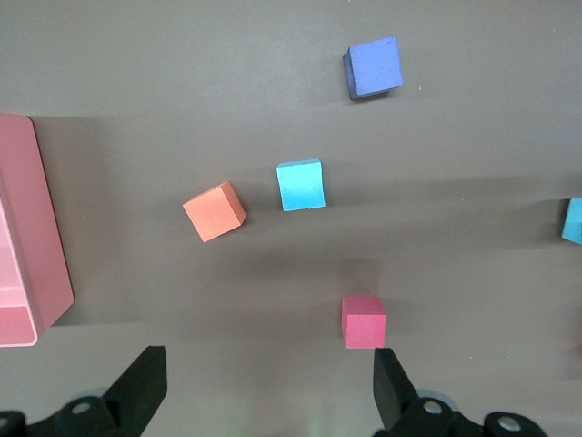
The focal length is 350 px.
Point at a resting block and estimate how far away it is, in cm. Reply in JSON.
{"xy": [362, 311], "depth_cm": 53.9}
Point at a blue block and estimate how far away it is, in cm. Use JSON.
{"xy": [370, 63], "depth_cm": 43.5}
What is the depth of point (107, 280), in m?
0.58
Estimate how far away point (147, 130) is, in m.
0.51
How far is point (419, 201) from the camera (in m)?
0.54
